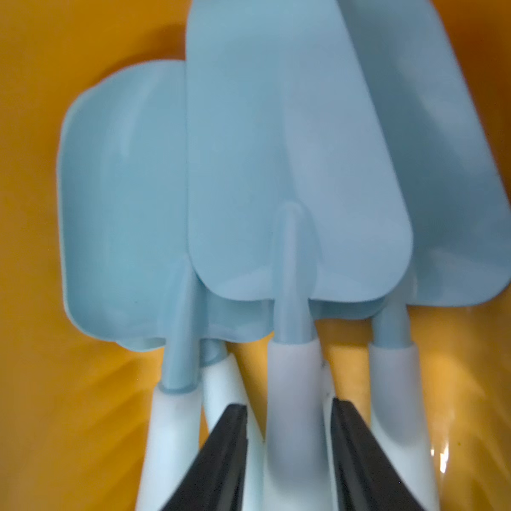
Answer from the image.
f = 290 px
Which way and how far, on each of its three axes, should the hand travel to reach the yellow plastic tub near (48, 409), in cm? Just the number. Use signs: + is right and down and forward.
[-7.5, -0.6, -0.1]

